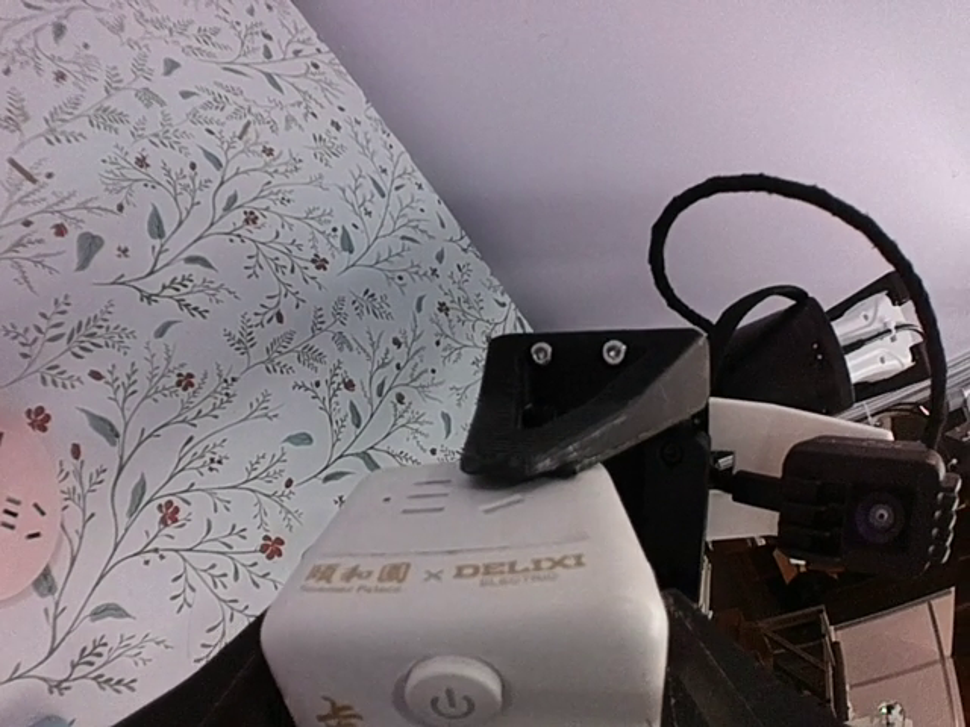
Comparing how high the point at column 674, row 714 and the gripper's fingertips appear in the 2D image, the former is lower.
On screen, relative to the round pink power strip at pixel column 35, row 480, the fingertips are lower.
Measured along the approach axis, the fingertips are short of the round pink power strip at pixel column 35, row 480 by 0.078 meters.
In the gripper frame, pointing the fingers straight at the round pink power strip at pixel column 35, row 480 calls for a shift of 0.219 meters left and 0.046 meters down.
